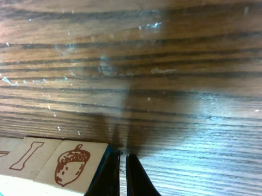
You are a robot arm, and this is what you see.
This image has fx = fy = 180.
The depth of the acorn cube at (71,164) is 9.0 centimeters.
As far as I can tell, the spot at pixel (110,182) is 6.3 centimeters from the camera.
The range from the camera to the spot at pixel (65,66) is 7.7 centimeters.
From the lens, the spot at pixel (235,160) is about 8.4 centimeters away.
